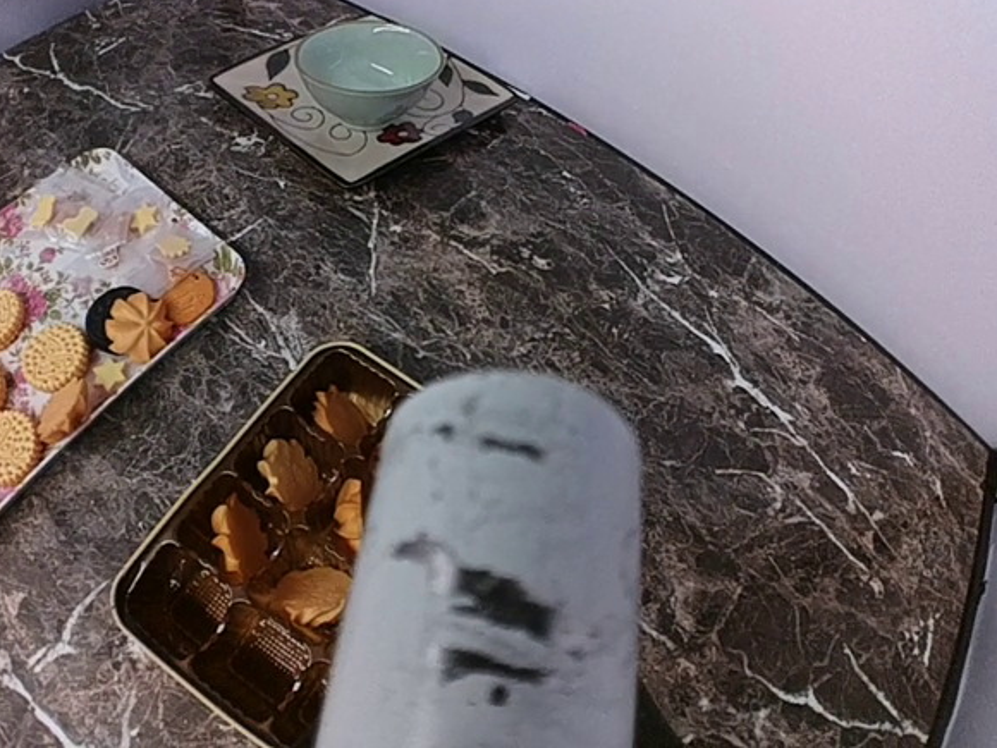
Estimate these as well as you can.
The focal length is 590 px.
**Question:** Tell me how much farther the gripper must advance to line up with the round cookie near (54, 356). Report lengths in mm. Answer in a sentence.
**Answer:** Looking down the gripper's axis, the fingertips are behind the round cookie near (54, 356) by 197 millimetres.

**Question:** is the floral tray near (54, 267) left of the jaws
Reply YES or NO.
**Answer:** YES

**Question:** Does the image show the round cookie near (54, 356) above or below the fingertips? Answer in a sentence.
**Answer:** The round cookie near (54, 356) appears above the fingertips in the image.

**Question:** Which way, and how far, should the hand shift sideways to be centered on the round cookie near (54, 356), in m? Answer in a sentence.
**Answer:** The left/right displacement of the round cookie near (54, 356) relative to the tool tip is 0.267 metres to the left.

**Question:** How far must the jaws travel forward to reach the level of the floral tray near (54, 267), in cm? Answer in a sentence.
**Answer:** Along where the gripper points, the separation between its tips and the floral tray near (54, 267) is 26.4 centimetres.

